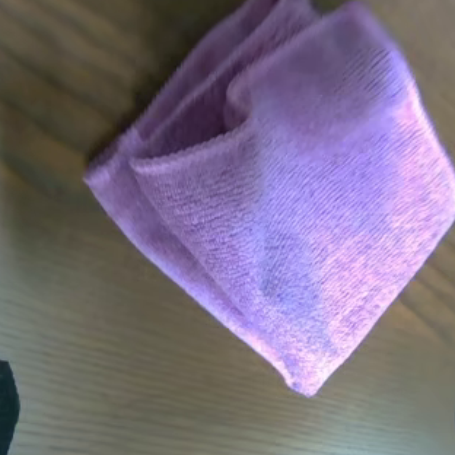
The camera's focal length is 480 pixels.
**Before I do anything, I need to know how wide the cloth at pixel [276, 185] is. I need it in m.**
about 0.144 m

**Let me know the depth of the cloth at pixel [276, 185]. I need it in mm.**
about 181 mm

